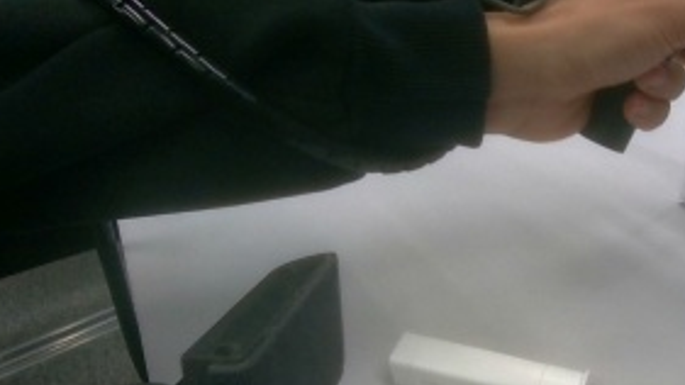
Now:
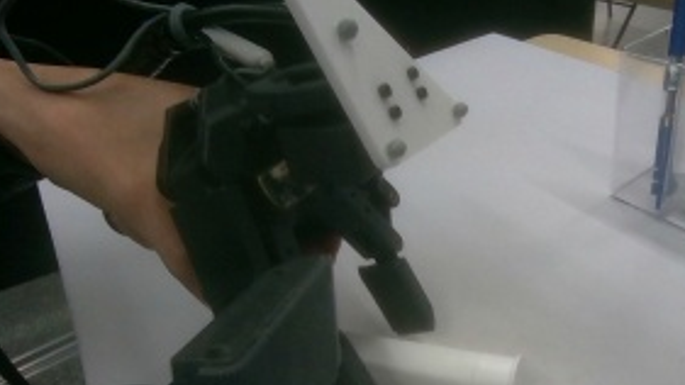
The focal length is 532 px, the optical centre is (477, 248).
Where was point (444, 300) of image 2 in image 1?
[504, 304]
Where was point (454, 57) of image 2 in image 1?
hidden
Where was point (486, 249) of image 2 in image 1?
[547, 253]
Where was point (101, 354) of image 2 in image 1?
[160, 338]
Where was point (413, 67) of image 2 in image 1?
moved
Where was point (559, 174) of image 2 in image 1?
[623, 177]
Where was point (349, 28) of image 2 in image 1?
moved
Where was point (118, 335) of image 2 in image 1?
[177, 319]
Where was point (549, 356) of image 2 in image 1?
[614, 371]
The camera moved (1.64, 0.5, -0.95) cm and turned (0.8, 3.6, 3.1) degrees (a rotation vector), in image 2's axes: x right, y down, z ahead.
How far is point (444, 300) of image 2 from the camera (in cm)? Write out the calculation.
In image 1: (504, 304)
Lens distortion: small
With the camera's turn undone = (504, 304) rotated by (-0.8, -3.6, -3.1) degrees = (474, 311)
Shift in x = 474 - 444 = 30 px
Pixels from centre = 474 - 477 = -3 px
Depth = (focal length * move right - pixels from centre * move ahead) / shift = (532 * 1.64 - (-3) * (-0.95)) / 30 = (872.48 - 2.85) / 30 = 869.63 / 30 = 29.0 cm
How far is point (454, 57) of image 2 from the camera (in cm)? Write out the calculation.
In image 1: hidden, so can't triangulate
Estimated depth ≈ 60.2 cm
